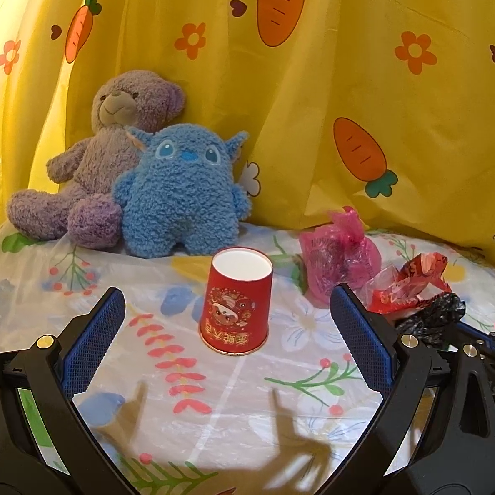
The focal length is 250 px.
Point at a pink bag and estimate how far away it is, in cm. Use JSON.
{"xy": [339, 253], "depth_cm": 26.6}
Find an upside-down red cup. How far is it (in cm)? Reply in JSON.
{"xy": [236, 299], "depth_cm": 19.3}
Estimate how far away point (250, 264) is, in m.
0.21
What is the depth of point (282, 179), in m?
0.37
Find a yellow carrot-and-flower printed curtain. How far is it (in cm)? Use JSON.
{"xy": [377, 78], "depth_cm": 33.3}
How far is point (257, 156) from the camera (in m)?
0.38
